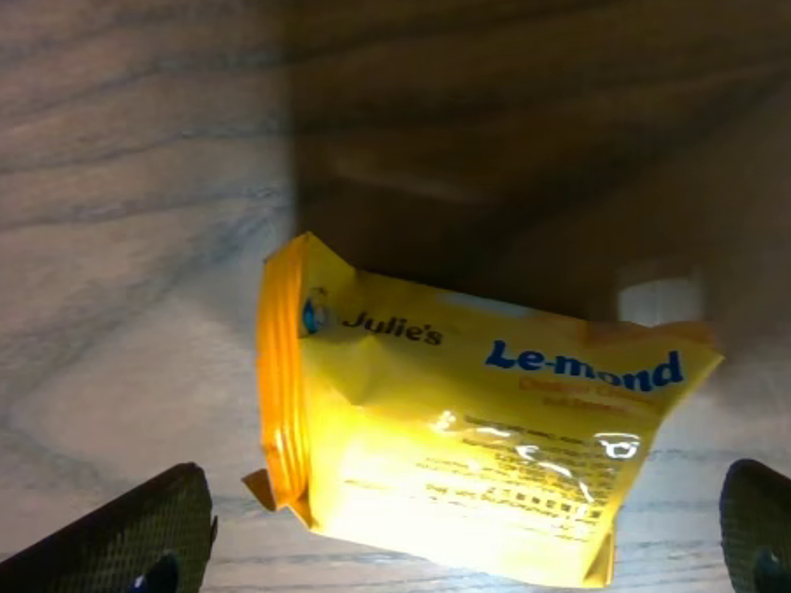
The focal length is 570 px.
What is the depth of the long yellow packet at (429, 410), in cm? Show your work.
True size: about 6.1 cm
Endpoints: (259, 371), (643, 460)
Size in pixels = sqrt((643 - 259)^2 + (460 - 371)^2) = 394 px
Distance from the camera = focal length * true size / size in pixels = 570 * 6.1 / 394 = 8.8 cm
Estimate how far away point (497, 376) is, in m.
0.085
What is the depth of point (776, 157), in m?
0.090
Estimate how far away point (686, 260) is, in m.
0.099
